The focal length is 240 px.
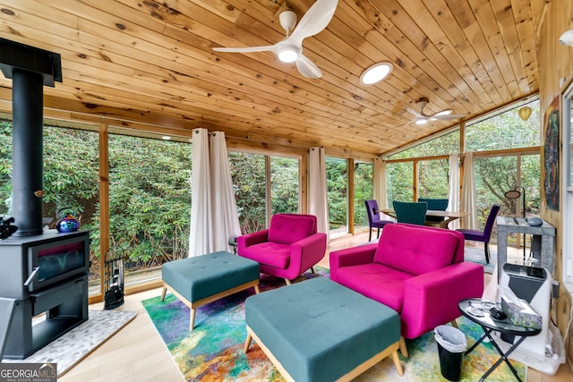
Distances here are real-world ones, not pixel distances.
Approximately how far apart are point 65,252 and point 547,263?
12.7 feet

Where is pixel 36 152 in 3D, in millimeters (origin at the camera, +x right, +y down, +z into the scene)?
(-1890, -291, 1777)

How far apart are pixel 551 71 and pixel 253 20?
8.55 feet

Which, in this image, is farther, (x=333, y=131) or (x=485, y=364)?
(x=333, y=131)

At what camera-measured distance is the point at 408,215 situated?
12.6 ft

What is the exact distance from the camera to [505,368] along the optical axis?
1.55 meters

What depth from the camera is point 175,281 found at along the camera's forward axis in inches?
89.6

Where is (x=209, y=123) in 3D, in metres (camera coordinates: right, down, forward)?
(-1.06, -0.94, 3.26)

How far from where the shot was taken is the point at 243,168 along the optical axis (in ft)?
12.7

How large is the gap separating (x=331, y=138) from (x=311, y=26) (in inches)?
129

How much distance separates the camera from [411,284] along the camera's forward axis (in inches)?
62.6

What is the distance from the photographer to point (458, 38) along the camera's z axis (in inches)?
92.0

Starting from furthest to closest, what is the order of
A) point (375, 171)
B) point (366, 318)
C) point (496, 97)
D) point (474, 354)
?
point (375, 171)
point (496, 97)
point (474, 354)
point (366, 318)

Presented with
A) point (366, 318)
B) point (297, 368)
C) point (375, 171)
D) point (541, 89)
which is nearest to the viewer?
point (297, 368)

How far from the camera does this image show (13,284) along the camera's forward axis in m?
1.61

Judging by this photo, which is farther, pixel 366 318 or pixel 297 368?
pixel 366 318

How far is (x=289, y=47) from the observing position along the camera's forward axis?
161 cm

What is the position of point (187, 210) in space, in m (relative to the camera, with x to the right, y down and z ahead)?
(-1.36, 0.27, 3.22)

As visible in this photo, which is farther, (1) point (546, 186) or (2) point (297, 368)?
(1) point (546, 186)

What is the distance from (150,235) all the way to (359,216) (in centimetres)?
465

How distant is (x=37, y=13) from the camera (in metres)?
1.48

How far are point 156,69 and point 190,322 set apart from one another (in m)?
2.28

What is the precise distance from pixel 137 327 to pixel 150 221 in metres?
1.27
